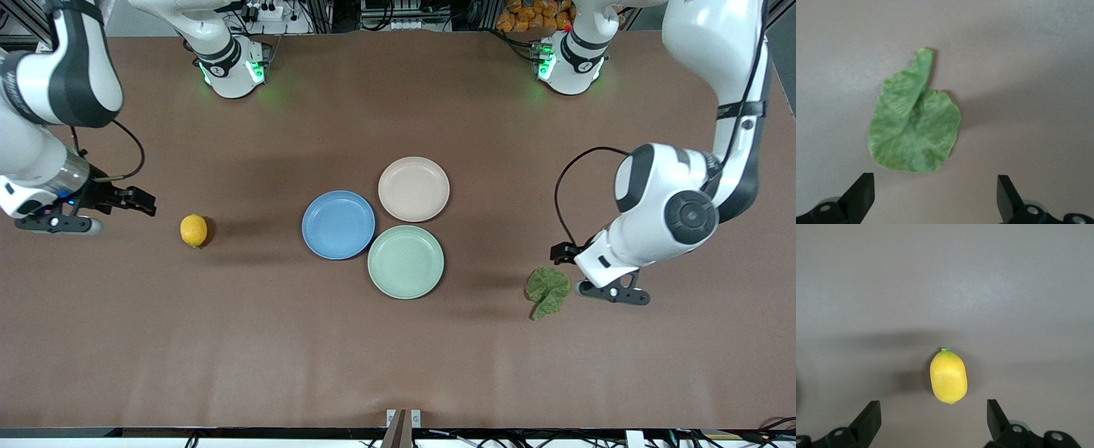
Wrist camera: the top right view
side-to-side offset of the wrinkly lettuce located at column 914, row 127 from fingertips
No need to be exact.
3 cm to the left
If we only count the gripper's forward direction, how far is the wrinkly lettuce located at column 914, row 127 from the fingertips? No need to be exact.
about 8 cm
